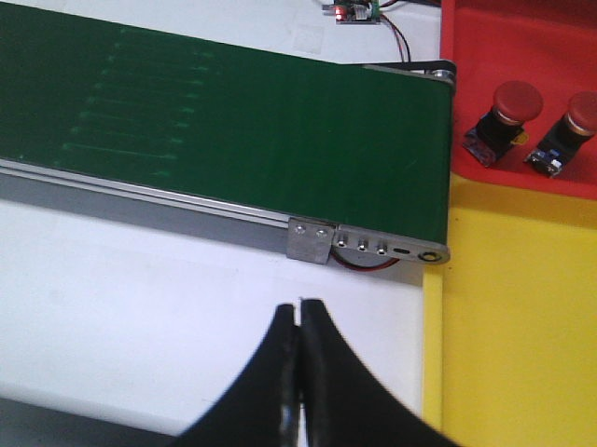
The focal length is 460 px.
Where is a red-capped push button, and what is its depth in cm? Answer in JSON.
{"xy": [517, 100], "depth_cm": 36.4}
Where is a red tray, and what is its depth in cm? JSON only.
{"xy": [539, 42], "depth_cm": 50.2}
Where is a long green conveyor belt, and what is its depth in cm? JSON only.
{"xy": [239, 132], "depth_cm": 34.9}
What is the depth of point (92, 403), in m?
0.322
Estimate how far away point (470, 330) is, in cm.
35.8
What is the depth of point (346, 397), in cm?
7.2
